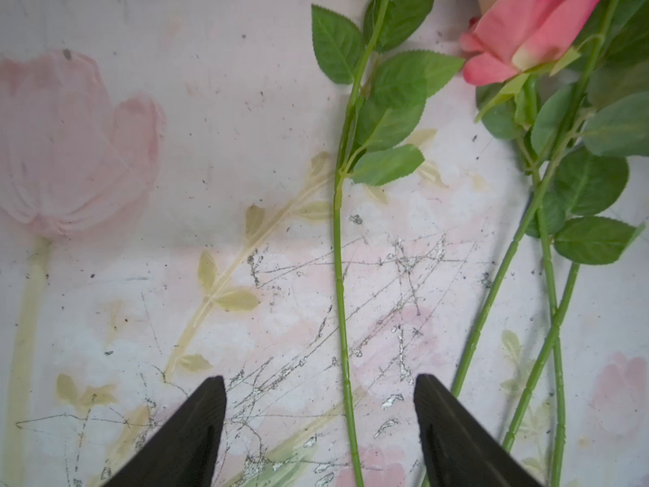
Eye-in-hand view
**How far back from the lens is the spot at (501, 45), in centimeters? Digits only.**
16.4

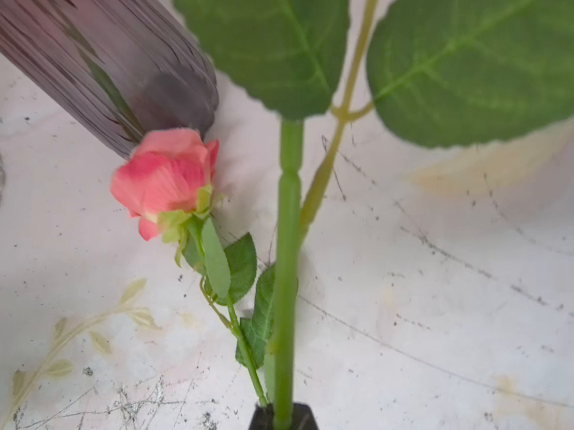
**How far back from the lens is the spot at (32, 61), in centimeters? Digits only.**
17.2

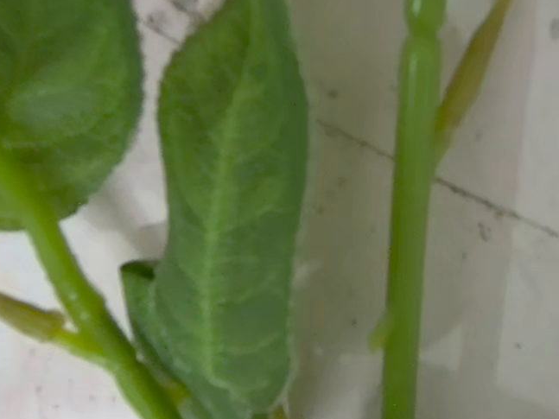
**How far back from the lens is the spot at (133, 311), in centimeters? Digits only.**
10.1

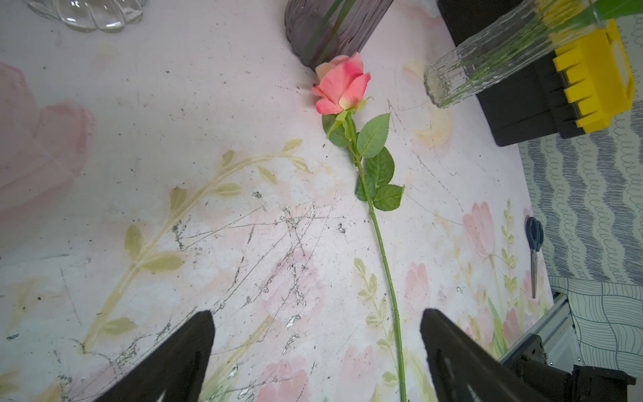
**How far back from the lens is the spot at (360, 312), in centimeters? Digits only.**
27.8

